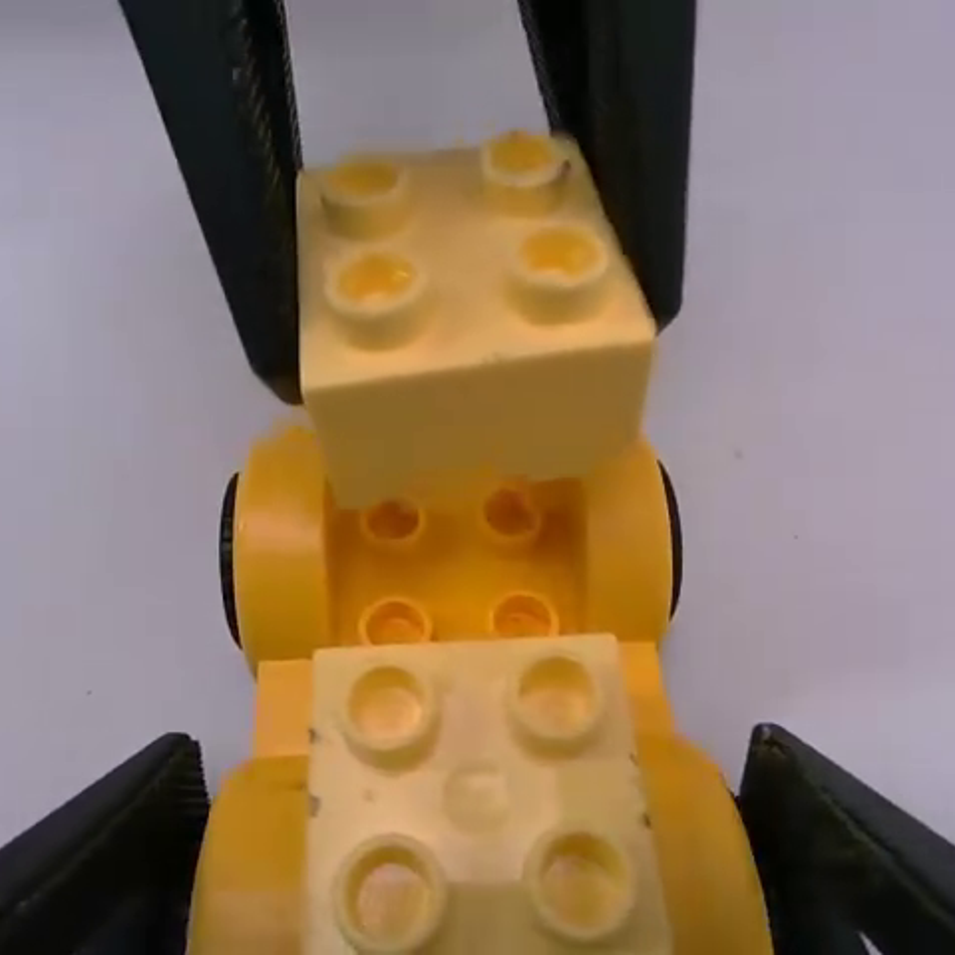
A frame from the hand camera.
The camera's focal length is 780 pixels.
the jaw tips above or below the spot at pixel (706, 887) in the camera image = above
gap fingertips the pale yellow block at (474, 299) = 5.7 centimeters
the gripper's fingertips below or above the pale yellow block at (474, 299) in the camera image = below
